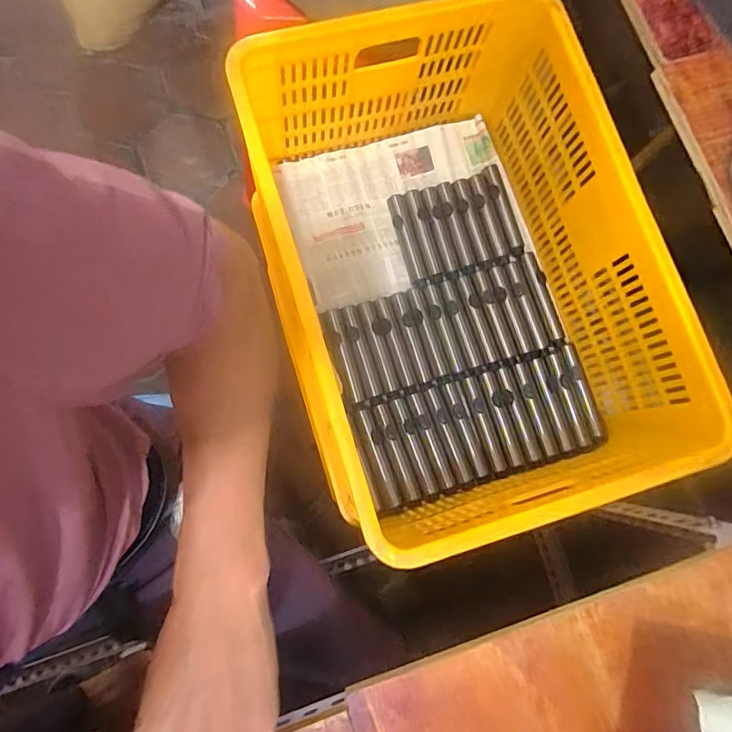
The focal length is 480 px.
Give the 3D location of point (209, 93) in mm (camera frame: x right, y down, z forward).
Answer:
(-391, -677, 1189)

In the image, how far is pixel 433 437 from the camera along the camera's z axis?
690 mm

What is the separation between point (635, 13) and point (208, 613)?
27.49 inches

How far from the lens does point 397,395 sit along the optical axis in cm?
70.1

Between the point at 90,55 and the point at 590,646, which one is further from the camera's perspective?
the point at 90,55

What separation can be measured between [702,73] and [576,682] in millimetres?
614

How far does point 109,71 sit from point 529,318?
1209 mm

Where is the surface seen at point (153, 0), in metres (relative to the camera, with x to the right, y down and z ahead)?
(-0.555, -0.951, 1.240)

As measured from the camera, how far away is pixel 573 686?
411 mm

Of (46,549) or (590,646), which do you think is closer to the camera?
(46,549)

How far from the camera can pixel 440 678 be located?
1.322 ft

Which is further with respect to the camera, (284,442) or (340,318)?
(284,442)

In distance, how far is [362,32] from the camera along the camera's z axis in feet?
1.919

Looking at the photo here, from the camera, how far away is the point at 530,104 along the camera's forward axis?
687 millimetres

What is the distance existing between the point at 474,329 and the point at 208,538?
528 millimetres

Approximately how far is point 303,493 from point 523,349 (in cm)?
54.6

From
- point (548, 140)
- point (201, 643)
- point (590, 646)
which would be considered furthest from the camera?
point (548, 140)

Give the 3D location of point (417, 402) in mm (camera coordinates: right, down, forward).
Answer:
(73, 53, 702)

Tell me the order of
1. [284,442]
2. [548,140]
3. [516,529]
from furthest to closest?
[284,442]
[548,140]
[516,529]

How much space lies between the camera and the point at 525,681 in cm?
41.0

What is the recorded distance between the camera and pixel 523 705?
1.330 feet

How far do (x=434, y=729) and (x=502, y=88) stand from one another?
31.81 inches

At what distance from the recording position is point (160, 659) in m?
0.281
